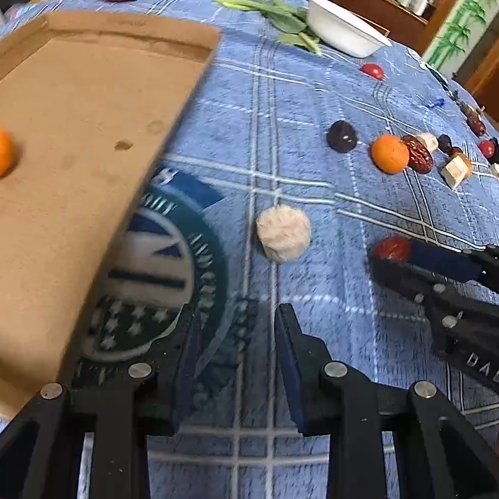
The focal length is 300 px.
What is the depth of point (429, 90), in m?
0.414
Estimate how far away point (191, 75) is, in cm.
23.9
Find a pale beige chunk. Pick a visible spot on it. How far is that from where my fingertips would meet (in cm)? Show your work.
Where the fingertips would meet: at (237, 311), depth ≈ 13.1 cm
Pale beige chunk: at (283, 233), depth ≈ 15.3 cm
Ahead = object depth - fingertip depth = 15.3 - 13.1 = 2.2 cm
Right of the fingertips ≈ 2.3 cm
Down from the fingertips ≈ -3.5 cm
Total distance = √(ahead² + right² + down²) = √(2.2² + 2.3² + (-3.5)²) = 4.7 cm
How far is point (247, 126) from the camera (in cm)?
22.1
